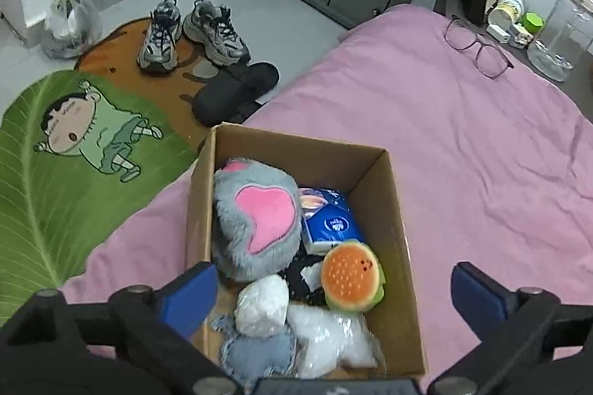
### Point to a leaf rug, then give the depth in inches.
column 41, row 187, 29.8 inches

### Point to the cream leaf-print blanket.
The camera can't see the cream leaf-print blanket from here.

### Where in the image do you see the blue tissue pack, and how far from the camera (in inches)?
column 332, row 223, 14.5 inches

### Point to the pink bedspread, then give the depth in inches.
column 479, row 160, 21.2 inches

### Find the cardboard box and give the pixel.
column 207, row 199

